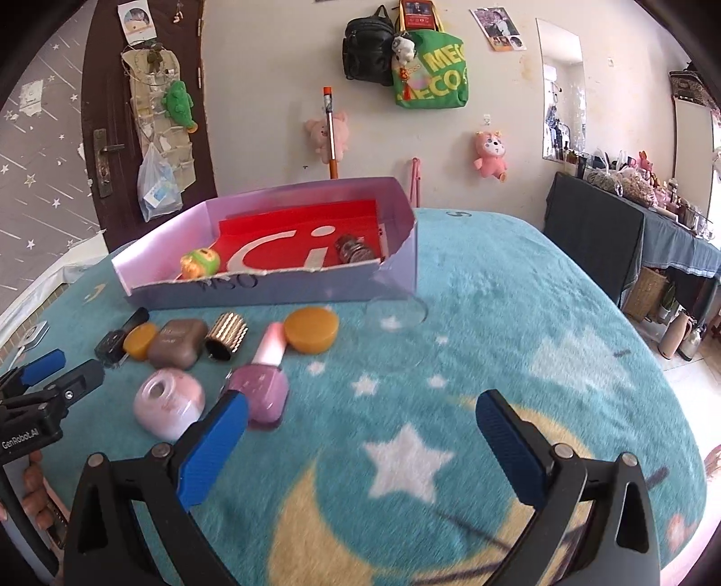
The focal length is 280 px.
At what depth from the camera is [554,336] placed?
0.566 feet

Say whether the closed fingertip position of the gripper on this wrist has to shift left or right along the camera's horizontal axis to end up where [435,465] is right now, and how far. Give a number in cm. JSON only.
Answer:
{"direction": "right", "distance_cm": 3.4}

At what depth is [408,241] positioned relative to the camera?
19.3 centimetres

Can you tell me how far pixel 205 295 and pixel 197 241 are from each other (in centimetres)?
21.2

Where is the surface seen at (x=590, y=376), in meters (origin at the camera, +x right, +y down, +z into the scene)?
(0.156, 0.043, 0.137)

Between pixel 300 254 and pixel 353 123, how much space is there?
1088mm

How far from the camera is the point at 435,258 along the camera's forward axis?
0.284m

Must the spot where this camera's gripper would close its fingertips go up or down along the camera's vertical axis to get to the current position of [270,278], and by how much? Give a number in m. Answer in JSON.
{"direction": "up", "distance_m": 0.063}

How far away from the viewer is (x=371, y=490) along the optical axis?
0.348 feet

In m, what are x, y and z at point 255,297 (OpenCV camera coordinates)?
(-0.090, -0.013, 0.224)

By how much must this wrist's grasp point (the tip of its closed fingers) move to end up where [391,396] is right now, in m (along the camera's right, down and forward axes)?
(0.016, 0.011, 0.021)

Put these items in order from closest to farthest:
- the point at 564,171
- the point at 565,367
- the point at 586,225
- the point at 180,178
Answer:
the point at 565,367 → the point at 586,225 → the point at 180,178 → the point at 564,171

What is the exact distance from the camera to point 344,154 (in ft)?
3.753

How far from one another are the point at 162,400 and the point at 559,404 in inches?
9.04

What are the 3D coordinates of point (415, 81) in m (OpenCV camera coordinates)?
(0.216, -0.915, 0.792)

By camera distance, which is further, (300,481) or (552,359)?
(552,359)

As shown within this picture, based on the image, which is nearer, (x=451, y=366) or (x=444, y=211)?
(x=451, y=366)

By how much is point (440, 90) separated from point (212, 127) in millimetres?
1139

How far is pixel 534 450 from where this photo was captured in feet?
0.205

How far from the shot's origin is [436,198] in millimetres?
1241

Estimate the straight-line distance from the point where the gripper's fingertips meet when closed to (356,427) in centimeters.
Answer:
2.4

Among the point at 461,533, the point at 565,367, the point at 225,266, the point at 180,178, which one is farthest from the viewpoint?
the point at 180,178

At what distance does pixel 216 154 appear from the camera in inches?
45.37

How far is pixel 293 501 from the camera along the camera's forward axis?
0.335ft

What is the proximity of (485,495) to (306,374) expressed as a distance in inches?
4.89

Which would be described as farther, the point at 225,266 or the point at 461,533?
the point at 225,266

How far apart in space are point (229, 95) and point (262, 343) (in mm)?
1491
